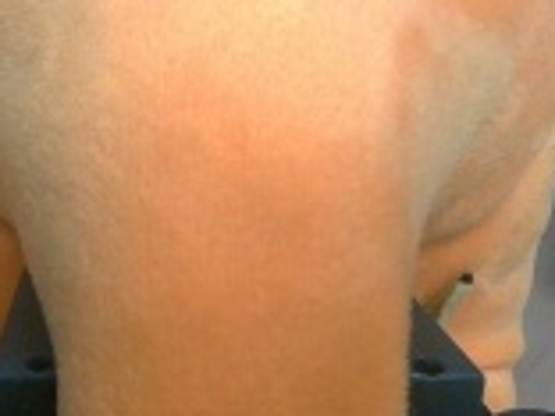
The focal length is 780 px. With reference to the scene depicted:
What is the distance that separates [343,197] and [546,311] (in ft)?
1.064

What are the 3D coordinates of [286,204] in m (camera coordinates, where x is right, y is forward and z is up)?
(0.000, 0.072, 0.000)

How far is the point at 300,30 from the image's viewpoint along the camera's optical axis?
74 millimetres

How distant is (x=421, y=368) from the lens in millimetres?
87

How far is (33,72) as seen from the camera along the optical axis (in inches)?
2.90

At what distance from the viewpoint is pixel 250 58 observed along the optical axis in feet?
0.237

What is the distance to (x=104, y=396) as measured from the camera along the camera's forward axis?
0.071 m

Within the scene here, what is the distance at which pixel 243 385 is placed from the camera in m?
0.071

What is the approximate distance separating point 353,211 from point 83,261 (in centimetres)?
2.5

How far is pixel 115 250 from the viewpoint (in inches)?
2.78

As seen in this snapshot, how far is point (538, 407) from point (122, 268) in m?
0.305

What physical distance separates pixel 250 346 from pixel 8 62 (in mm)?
37

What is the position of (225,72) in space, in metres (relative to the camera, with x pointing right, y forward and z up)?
(-0.005, 0.071, 0.012)

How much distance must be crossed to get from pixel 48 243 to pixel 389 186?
3.3 centimetres

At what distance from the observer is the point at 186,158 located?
0.230ft

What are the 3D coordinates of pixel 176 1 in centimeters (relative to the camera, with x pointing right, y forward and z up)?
(-1.0, 7.3, 1.9)

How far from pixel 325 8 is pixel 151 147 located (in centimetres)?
2.1

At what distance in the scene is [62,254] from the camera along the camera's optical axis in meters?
0.073
